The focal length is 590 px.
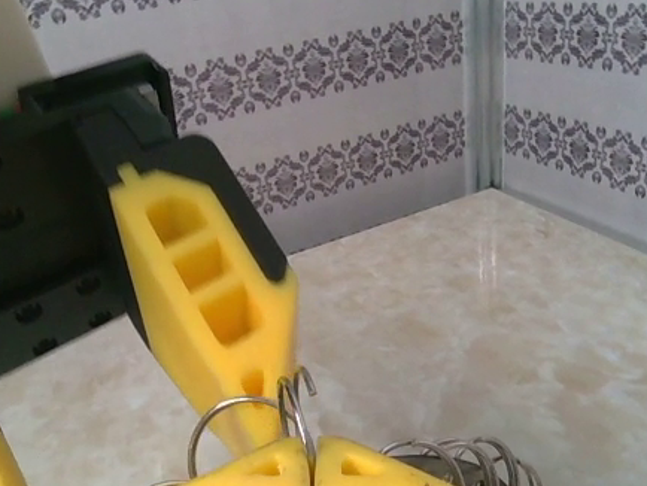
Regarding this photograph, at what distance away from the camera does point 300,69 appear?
715 mm

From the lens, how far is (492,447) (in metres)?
0.417

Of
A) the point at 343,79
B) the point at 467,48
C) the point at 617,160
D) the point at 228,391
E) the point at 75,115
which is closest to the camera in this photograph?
the point at 228,391

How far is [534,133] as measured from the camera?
784 mm

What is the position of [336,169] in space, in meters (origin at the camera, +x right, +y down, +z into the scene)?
(0.017, -0.098, 0.786)

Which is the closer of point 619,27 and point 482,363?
point 482,363

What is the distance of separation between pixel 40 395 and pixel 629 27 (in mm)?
693

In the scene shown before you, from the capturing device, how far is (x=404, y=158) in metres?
0.827

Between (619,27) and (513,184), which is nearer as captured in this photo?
(619,27)

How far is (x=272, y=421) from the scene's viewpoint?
105mm

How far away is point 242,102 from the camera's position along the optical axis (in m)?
0.698

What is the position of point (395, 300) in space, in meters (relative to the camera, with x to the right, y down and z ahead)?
(0.074, 0.059, 0.605)

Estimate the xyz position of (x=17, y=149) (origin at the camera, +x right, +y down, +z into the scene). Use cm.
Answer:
(-6.3, -1.9, 12.0)

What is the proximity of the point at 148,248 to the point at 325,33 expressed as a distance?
652 millimetres

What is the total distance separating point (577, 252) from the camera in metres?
0.644

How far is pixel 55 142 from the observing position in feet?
0.409

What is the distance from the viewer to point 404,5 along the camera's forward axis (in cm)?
74.1

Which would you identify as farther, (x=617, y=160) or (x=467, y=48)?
(x=467, y=48)

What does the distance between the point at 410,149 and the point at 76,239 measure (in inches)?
28.28

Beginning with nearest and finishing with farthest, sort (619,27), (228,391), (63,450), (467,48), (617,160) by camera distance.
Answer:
1. (228,391)
2. (63,450)
3. (619,27)
4. (617,160)
5. (467,48)

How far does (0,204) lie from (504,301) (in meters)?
0.520

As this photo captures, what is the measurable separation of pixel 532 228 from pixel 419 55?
0.887ft

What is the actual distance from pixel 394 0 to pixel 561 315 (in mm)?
434
